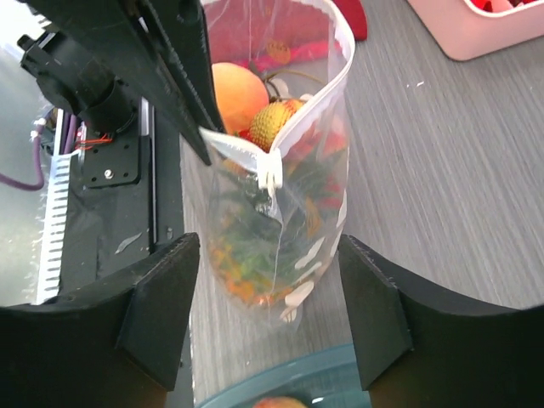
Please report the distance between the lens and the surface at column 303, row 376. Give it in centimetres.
approximately 26.6 cm

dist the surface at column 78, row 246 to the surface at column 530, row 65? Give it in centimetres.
approximately 63.6 cm

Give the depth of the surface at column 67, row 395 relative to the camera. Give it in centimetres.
approximately 6.2 cm

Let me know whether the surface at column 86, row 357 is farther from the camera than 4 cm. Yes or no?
yes

